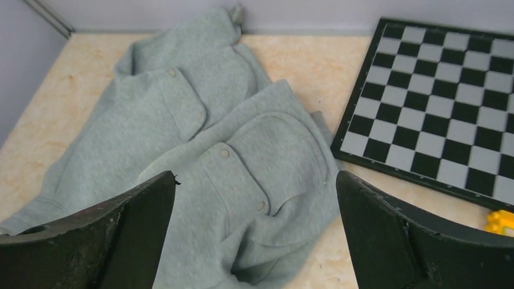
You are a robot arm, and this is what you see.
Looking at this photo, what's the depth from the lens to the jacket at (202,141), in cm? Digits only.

49.5

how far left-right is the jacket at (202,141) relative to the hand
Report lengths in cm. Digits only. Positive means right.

-10.3

